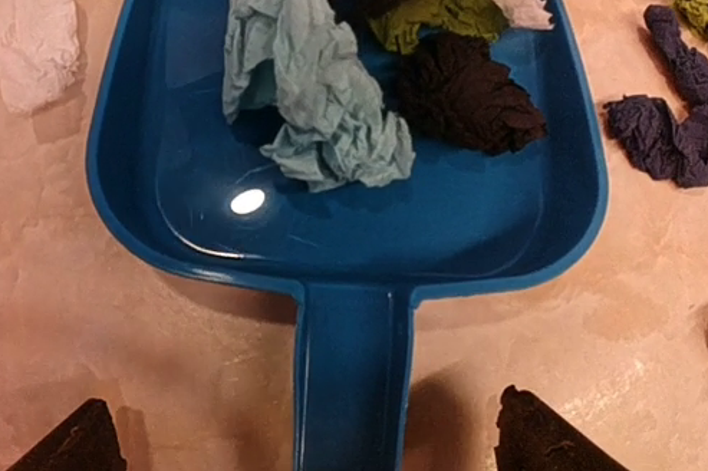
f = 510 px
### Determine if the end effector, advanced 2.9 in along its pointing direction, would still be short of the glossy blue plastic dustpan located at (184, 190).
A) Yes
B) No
B

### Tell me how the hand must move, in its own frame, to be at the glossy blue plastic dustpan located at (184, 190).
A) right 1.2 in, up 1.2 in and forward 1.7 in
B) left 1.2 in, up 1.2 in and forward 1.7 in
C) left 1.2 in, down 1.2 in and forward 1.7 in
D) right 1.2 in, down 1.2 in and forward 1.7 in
B

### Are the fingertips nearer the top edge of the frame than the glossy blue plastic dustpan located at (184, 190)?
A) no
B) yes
A

